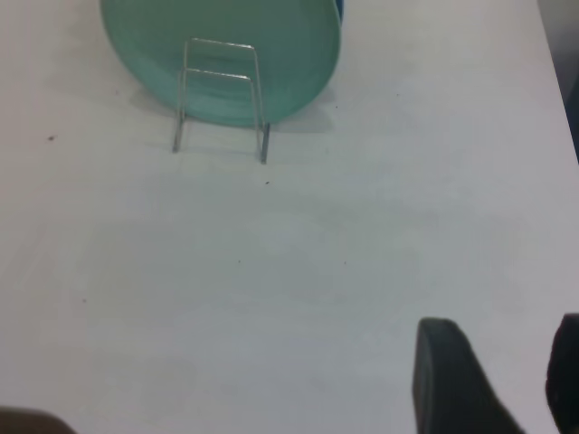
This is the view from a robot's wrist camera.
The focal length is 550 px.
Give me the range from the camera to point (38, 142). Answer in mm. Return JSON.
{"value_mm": 522}
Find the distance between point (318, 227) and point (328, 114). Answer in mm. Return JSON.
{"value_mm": 137}
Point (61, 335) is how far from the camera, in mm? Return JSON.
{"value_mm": 427}
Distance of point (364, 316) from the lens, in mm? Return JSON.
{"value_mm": 452}
